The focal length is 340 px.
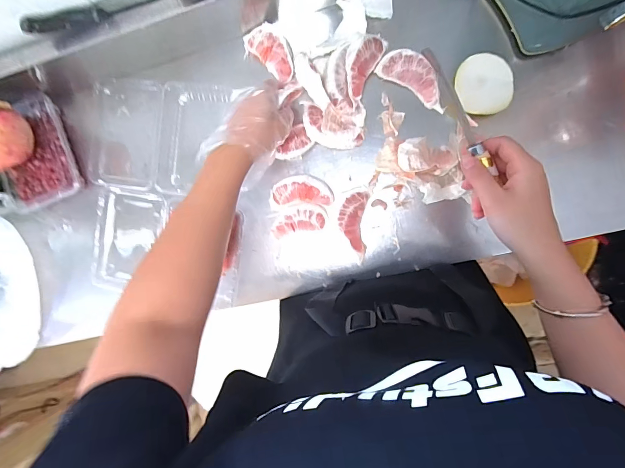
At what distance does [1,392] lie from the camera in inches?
57.30

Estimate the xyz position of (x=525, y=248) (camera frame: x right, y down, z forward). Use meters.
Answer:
(0.208, 0.014, 0.336)

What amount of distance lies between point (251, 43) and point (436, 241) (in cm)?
41.4

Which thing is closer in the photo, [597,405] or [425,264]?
[597,405]

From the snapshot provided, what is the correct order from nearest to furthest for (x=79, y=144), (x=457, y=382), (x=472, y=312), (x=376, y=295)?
1. (x=457, y=382)
2. (x=472, y=312)
3. (x=376, y=295)
4. (x=79, y=144)

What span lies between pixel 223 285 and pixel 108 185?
0.831ft

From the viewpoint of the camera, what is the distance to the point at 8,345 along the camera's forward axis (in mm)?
627

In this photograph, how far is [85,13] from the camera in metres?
0.450

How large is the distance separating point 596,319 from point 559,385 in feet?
0.528

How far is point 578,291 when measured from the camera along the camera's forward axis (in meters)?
0.319

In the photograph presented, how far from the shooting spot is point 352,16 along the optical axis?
19.73 inches

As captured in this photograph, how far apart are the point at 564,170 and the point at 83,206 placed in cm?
78.7

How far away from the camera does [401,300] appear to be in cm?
36.5

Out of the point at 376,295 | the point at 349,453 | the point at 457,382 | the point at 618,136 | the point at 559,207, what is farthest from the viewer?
the point at 559,207

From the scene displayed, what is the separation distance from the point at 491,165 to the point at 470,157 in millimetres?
27

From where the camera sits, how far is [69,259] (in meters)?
0.630

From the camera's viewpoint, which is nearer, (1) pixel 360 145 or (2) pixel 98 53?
(1) pixel 360 145

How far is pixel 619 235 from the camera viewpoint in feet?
3.655

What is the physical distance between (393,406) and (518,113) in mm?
499

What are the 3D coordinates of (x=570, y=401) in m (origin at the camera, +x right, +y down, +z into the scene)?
(0.140, 0.091, 0.187)

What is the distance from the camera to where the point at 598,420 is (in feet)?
0.584

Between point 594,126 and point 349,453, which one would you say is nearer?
point 349,453

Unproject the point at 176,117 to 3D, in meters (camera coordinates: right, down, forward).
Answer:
(-0.219, -0.190, 0.557)
